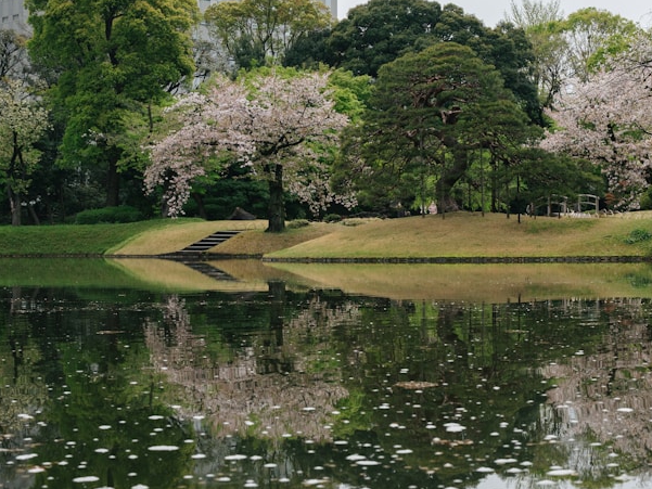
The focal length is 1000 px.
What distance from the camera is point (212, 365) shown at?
11.5 meters

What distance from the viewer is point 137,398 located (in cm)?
950

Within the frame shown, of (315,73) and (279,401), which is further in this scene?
(315,73)

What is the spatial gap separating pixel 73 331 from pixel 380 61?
45377 millimetres

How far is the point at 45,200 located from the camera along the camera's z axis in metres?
63.0

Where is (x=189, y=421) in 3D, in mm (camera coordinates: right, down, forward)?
(-1123, 1464, 8386)

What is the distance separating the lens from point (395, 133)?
137ft

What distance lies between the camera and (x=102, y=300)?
22.1m

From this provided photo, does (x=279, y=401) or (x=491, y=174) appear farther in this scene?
(x=491, y=174)

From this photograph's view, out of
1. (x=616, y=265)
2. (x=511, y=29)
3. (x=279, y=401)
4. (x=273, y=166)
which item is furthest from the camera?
(x=511, y=29)

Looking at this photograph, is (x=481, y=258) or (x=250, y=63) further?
(x=250, y=63)

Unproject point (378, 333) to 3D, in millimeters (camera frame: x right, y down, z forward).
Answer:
(764, 1299, 14550)

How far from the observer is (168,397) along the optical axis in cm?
952

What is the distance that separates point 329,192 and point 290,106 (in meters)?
4.60

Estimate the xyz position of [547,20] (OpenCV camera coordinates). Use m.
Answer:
(15.50, -15.76, 68.85)

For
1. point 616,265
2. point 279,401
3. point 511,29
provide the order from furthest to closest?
point 511,29, point 616,265, point 279,401

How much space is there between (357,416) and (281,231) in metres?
40.0

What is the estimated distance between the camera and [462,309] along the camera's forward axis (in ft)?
59.3

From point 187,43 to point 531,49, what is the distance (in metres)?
19.5

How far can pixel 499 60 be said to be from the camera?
54910 mm

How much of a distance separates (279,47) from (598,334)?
6114cm

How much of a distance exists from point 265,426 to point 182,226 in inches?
1744

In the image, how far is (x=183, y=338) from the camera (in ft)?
47.2
